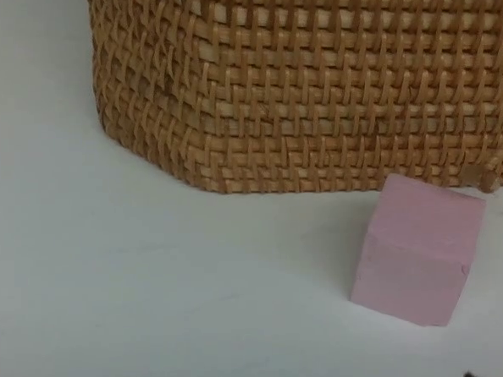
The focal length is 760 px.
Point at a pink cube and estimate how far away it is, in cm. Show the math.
Pixel: (429, 217)
Edge pixels: (398, 317), (437, 187)
Apparent size = sqrt((437 - 398)^2 + (317 - 187)^2) = 136 px
True size: about 4.7 cm
Depth = focal length * true size / apparent size = 760 * 4.7 / 136 = 26.3 cm
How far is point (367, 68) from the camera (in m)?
0.266
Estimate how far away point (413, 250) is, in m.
0.244
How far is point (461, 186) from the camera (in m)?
0.315
